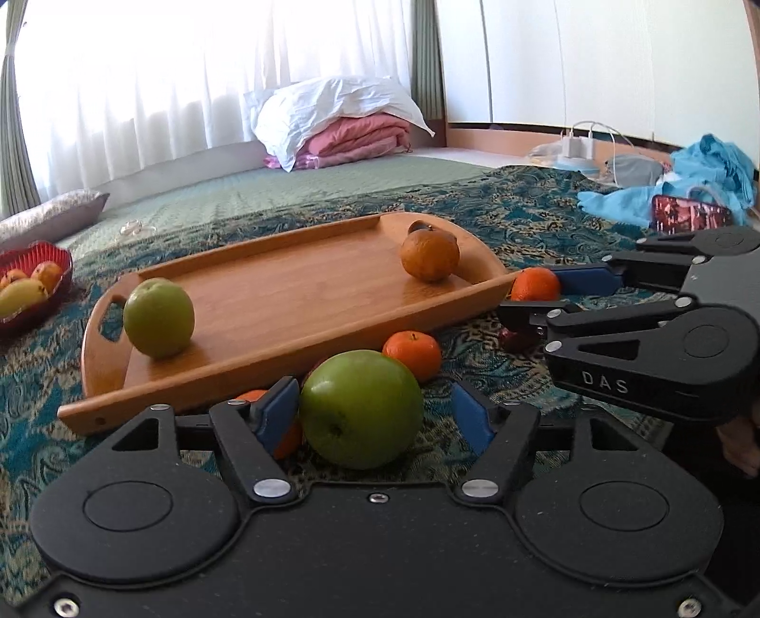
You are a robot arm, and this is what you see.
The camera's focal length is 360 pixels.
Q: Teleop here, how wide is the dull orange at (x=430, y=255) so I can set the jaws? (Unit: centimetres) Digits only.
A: 5.3
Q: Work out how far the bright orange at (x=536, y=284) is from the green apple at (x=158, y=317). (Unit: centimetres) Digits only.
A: 24.6
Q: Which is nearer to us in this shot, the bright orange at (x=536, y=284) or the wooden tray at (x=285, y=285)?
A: bright orange
